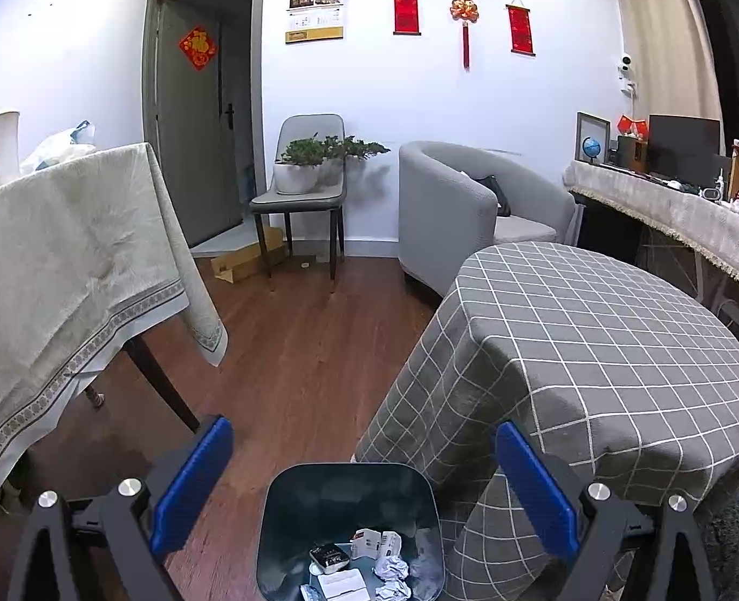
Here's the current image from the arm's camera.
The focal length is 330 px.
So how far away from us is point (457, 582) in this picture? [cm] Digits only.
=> 26.0
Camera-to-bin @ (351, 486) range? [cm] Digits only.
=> 44.4
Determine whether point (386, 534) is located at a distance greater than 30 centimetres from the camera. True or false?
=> True.
